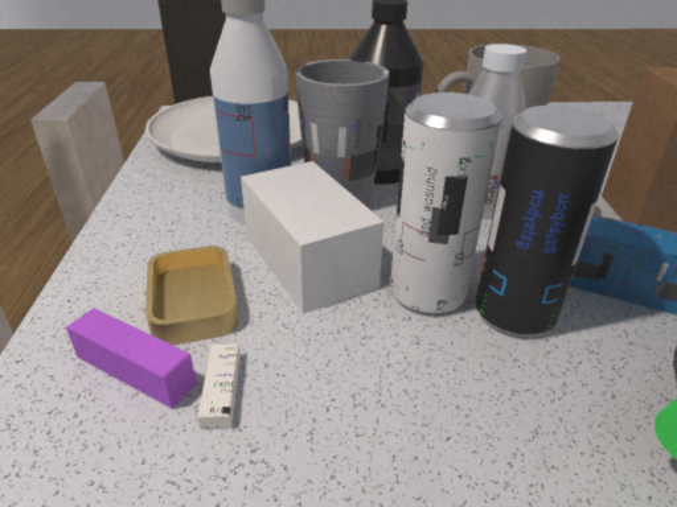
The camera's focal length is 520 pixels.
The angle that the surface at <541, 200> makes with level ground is 90°.
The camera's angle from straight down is 55°.
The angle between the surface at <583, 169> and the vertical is 0°.
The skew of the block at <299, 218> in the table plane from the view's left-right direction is 61°.
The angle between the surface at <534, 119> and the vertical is 88°.
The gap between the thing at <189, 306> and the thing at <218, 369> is 1.6 cm.
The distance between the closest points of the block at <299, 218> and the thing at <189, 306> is 2.7 cm.
